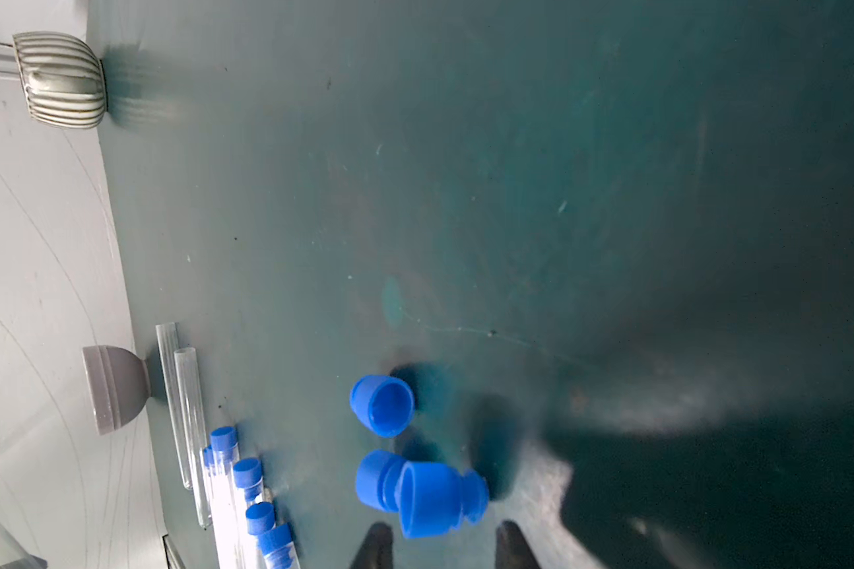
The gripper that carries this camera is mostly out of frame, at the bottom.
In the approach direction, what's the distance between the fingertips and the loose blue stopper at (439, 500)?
1.1 centimeters

